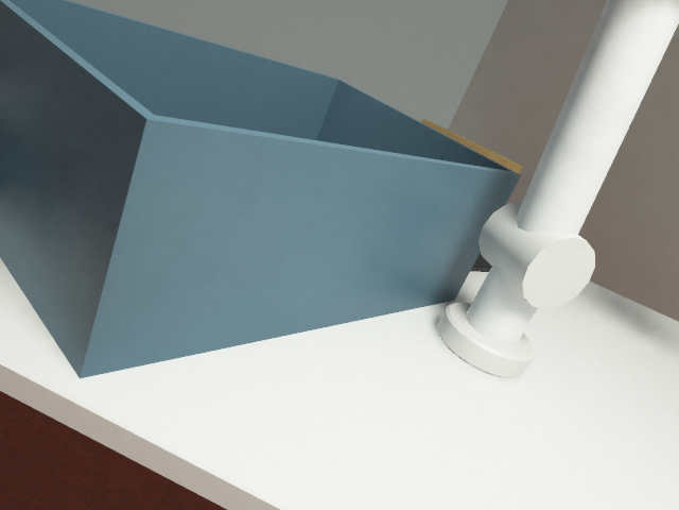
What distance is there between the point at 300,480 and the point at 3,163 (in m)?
0.40

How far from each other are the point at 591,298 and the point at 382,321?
2.221ft

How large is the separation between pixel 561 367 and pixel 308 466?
1.685 ft

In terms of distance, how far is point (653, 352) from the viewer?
3.474ft

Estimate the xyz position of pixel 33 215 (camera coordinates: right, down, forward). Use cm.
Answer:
(-26.9, -3.5, 50.1)

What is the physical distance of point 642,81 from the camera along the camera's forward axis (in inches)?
23.86

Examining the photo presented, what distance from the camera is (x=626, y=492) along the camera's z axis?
24.06 inches

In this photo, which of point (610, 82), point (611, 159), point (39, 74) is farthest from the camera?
point (611, 159)

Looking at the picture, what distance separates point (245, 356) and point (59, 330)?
171mm

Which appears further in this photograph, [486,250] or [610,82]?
[486,250]

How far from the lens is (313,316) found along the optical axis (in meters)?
0.65

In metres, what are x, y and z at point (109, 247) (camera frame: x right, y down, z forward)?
(-0.167, -0.006, 0.415)

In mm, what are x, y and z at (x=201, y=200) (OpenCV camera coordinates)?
(-108, -42, 443)

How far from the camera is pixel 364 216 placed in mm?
609

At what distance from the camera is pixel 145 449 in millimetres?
433

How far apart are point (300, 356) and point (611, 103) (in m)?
0.43

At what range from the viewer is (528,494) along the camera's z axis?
0.54 metres

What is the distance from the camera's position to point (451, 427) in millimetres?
593

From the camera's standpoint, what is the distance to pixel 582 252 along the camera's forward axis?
0.68 meters

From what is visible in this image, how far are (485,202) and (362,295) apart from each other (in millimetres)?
235

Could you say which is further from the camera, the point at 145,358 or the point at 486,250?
the point at 486,250

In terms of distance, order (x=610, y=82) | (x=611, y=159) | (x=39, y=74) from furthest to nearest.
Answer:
(x=611, y=159) → (x=610, y=82) → (x=39, y=74)
